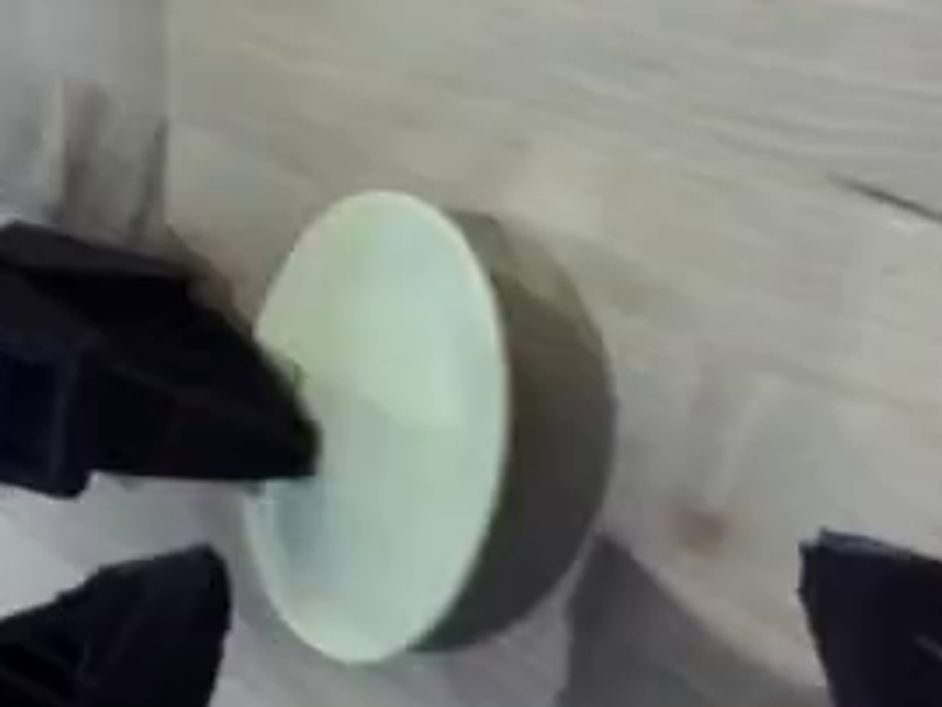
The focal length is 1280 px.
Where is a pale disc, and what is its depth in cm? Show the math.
Pixel: (386, 330)
Opposite edges: (366, 661), (394, 193)
Span in pixels = sqrt((394 - 366)**2 + (661 - 193)**2) = 469 px
Real span ~ 11.3 cm
Distance = focal length * real span / span in pixels = 1280 * 11.3 / 469 = 30.8 cm
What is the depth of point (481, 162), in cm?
33.0
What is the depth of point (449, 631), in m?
0.326
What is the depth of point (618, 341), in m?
0.309
